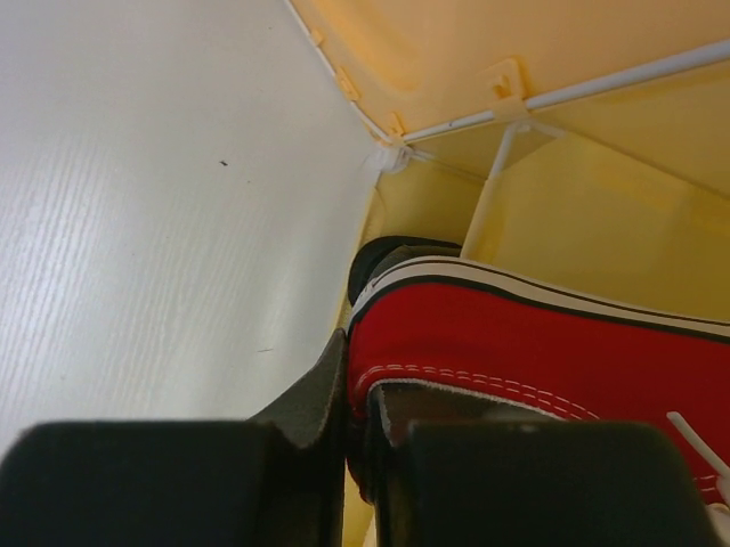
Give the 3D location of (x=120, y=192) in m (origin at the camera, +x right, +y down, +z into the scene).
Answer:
(-0.163, -0.055, 0.296)

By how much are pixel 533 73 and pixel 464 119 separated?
2.09 inches

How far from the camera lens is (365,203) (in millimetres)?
340

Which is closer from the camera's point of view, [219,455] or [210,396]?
[219,455]

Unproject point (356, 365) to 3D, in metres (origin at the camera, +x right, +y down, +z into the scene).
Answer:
(-0.002, 0.022, 0.108)

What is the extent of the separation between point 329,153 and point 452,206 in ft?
0.346

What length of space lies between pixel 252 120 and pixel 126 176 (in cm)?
9.3

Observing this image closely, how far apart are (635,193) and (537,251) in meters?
0.057

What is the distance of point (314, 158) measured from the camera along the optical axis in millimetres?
324

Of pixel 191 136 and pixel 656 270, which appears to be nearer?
pixel 656 270

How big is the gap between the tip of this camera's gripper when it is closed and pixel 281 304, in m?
0.199

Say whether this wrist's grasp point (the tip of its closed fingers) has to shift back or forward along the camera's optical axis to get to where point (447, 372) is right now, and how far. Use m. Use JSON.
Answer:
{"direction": "back", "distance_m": 0.034}

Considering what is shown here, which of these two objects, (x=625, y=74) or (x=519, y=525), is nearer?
(x=519, y=525)

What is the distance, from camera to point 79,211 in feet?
0.959

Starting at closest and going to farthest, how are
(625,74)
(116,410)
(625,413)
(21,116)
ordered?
(625,74)
(625,413)
(21,116)
(116,410)

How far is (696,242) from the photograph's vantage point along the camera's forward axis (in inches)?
8.60

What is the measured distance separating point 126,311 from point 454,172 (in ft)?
0.864

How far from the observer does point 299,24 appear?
0.304 metres

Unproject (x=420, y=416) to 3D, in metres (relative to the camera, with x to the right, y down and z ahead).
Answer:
(0.010, 0.024, 0.076)

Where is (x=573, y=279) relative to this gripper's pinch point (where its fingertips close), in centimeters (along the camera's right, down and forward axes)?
(9.7, -1.8, 5.2)

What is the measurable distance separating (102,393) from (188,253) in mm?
120

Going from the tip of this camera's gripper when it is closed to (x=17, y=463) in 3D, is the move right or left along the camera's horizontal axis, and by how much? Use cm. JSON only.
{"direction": "left", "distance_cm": 2.3}

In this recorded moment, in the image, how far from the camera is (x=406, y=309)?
0.132 m

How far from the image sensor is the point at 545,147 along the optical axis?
0.606 feet

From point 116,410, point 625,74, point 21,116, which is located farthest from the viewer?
point 116,410

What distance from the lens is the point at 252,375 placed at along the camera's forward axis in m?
0.343

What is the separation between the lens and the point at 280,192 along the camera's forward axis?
32.3cm
